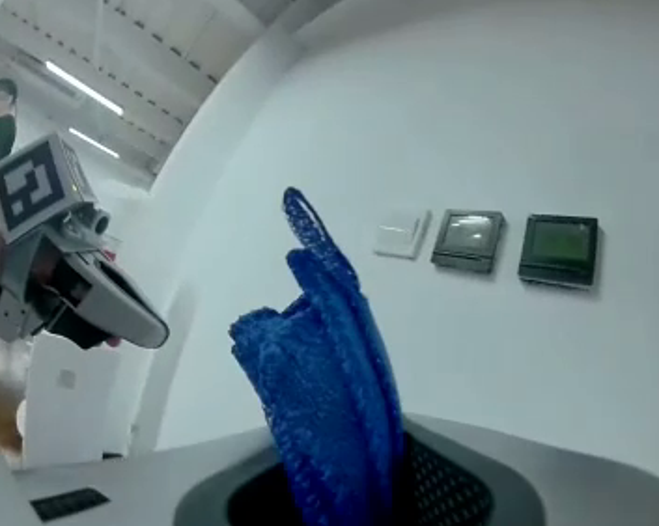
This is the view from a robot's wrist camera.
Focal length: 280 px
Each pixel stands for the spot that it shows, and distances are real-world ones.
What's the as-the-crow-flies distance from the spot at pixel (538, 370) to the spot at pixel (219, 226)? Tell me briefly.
About 1132mm apart.

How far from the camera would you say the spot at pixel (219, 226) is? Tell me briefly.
Depth: 1117mm.

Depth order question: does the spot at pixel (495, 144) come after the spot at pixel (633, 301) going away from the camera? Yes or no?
Yes.

